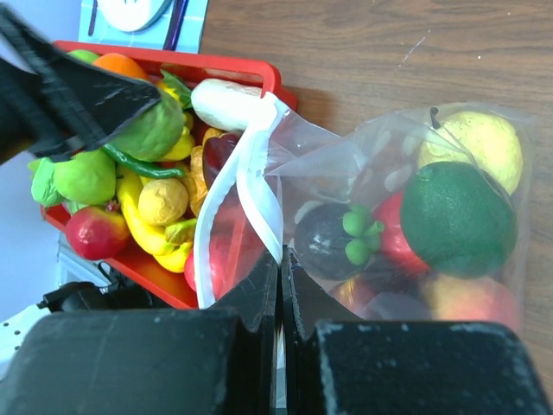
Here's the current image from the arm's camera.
[request] please estimate depth for the white zipper strip near 259,203
(Unit: mm)
[reply] 141
[request] Tell me how far into the scene the point at 186,242 sits, measured from the camera. (Unit: mm)
[reply] 429
[request] Seen from the camera, which is farther off, the point at 381,220 or the point at 483,202?
[reply] point at 381,220
[request] Depth of the point at 327,282 from the viewer (mm)?
[reply] 260
[request] What's the distance to the point at 497,60 from the camera position (mm)?
[reply] 286
[request] Which of the point at 452,55 and the point at 352,372 is the camera farther from?
[reply] point at 452,55
[request] How much is the distance from the white zipper strip near 259,203 to the point at 497,60 (mm)?
[reply] 272
[request] how far the point at 483,202 from the point at 352,372
(Unit: mm)
[reply] 235
